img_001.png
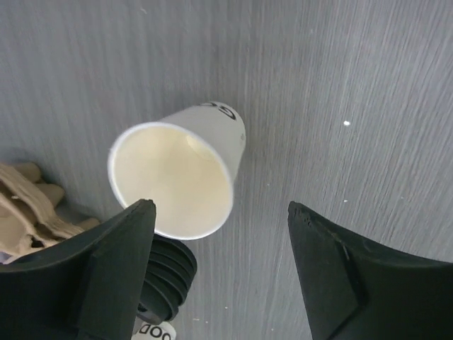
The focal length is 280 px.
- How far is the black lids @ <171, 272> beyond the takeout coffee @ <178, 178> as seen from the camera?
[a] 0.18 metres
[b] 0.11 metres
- [b]
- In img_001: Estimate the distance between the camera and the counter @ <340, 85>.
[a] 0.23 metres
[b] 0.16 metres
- [a]
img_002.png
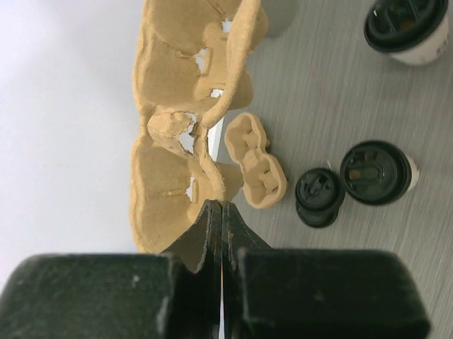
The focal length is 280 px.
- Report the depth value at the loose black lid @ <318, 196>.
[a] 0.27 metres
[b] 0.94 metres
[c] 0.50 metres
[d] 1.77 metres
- [c]
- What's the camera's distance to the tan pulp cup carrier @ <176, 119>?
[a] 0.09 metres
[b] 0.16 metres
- [b]
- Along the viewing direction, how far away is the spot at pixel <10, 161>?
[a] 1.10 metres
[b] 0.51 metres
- [b]
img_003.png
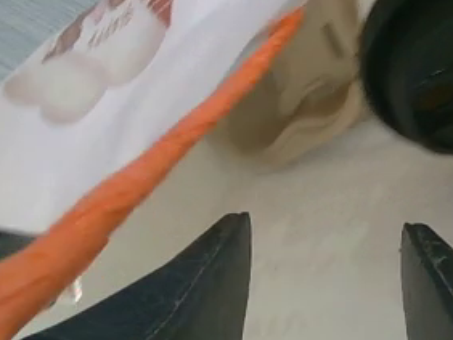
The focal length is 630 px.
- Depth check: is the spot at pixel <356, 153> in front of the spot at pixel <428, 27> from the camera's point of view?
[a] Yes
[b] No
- [b]
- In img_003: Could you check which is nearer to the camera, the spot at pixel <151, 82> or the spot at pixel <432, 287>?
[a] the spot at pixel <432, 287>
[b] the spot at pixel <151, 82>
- [a]
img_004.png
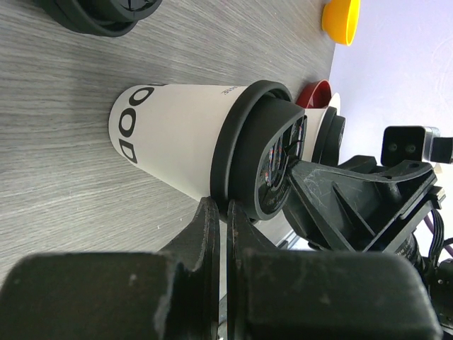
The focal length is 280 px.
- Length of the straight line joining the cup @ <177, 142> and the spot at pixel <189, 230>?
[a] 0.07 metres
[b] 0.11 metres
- [a]
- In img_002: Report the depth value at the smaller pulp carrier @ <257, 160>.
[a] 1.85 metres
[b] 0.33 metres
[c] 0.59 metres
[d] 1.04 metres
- [c]
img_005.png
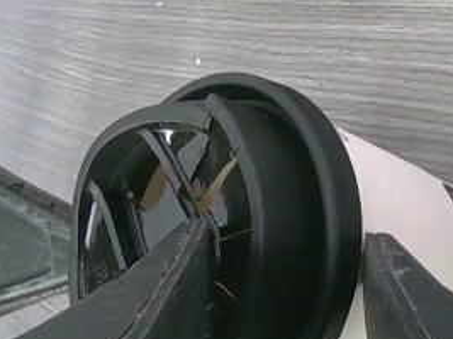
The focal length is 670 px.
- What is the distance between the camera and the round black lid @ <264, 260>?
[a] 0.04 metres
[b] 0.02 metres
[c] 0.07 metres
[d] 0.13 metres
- [d]
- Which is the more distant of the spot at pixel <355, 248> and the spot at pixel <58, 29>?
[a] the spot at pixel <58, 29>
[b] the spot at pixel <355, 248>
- [a]
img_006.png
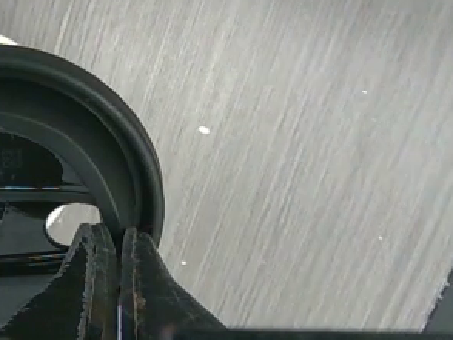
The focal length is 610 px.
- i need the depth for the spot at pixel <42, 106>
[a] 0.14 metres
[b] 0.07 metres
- [a]
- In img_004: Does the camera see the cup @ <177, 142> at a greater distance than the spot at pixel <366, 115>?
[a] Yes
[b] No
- [b]
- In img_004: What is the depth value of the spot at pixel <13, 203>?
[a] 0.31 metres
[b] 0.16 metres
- [b]
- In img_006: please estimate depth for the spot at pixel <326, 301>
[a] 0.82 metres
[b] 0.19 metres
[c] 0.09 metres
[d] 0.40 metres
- [d]
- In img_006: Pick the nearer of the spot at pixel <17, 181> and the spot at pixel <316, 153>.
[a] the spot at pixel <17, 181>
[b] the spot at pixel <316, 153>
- [a]
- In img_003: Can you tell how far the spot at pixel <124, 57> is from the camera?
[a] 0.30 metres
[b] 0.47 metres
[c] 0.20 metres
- [c]
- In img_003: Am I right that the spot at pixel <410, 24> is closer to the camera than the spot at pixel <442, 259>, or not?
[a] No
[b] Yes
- [a]
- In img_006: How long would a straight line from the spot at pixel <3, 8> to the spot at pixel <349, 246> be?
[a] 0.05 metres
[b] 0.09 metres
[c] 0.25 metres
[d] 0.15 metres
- [c]
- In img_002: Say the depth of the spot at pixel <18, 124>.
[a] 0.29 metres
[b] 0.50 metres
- [b]
